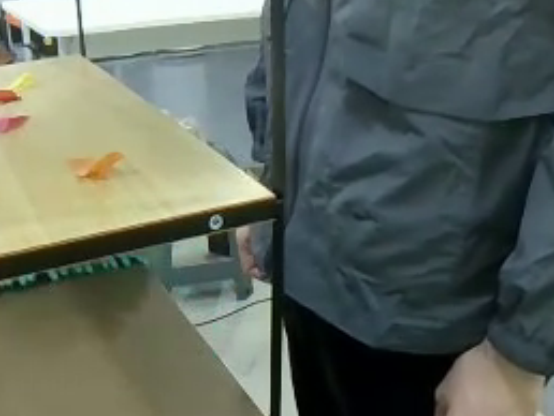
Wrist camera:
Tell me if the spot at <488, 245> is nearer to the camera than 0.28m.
No
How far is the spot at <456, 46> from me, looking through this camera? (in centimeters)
Approx. 52.3cm
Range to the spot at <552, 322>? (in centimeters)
Approx. 47.6cm
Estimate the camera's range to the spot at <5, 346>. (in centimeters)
Approx. 55.3cm
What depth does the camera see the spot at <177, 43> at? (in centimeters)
Approx. 184.2cm
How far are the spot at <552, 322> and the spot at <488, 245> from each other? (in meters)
Approx. 0.107m
